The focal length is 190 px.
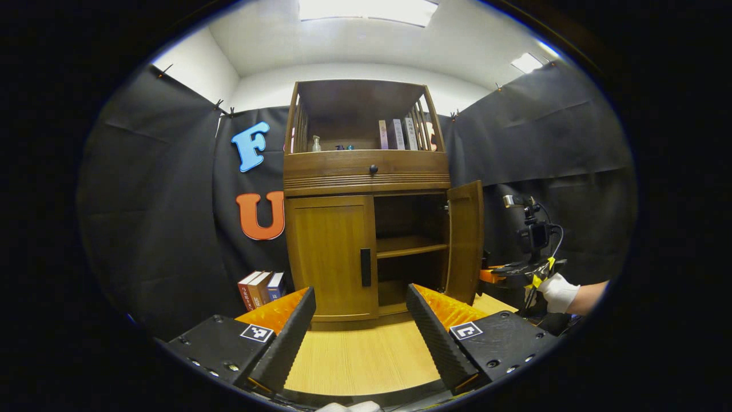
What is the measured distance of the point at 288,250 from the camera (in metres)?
0.496

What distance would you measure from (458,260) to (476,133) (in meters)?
1.063

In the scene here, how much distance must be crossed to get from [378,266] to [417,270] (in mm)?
216

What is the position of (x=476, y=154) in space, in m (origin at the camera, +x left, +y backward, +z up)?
(-0.780, -1.067, 0.415)

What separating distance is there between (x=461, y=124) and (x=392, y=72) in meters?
0.866

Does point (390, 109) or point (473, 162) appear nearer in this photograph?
point (390, 109)

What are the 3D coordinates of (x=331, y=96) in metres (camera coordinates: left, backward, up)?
(0.146, -0.663, 0.554)

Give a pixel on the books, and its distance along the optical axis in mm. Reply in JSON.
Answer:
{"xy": [260, 286], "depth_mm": 484}

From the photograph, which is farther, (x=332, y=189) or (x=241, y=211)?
(x=241, y=211)

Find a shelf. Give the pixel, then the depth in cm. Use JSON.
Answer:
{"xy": [410, 246], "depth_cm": 60.2}

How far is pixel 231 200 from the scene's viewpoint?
0.816 metres

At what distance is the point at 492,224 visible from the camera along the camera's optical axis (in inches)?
39.20

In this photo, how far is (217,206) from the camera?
770mm

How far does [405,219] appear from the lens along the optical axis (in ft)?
2.966

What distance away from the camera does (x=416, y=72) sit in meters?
1.286

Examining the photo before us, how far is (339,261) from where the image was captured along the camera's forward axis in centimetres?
51.8

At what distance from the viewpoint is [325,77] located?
1.185m

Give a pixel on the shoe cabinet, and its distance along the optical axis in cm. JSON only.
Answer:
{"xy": [366, 171], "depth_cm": 53.0}

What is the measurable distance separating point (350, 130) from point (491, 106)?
0.952m

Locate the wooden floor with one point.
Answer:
[366, 360]
